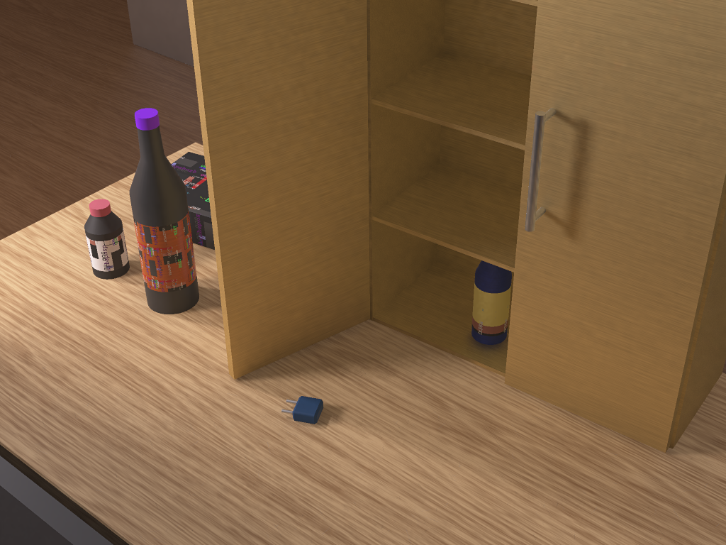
In this picture, how far from the camera is the charger near (305, 409)? Reply in plain English.
I'd say 1.31 m.

does the point at (84, 190) exceed 5.8 m in distance from the camera
No

I want to know how far the bottle near (490, 304) is from the charger near (305, 409). Reply in plain English.
The distance is about 0.28 m.

Quick one: the point at (706, 292) or the point at (497, 281), which is farther out from the camera? Reply in plain English.
The point at (497, 281) is deeper.

The point at (149, 228) is how far from the camera? Reply in plain English.
Its depth is about 1.42 m.

If I'm looking through this camera, how far away is the bottle near (490, 304)? Reply in plain English.
The bottle near (490, 304) sits about 1.39 m away.

Estimate how far from the lens the point at (658, 375) is. Reply in plain English.
It's about 1.21 m away.

Give the 3D distance separating the point at (149, 228) and the point at (490, 19). Reply in plain English.
Roughly 0.53 m.

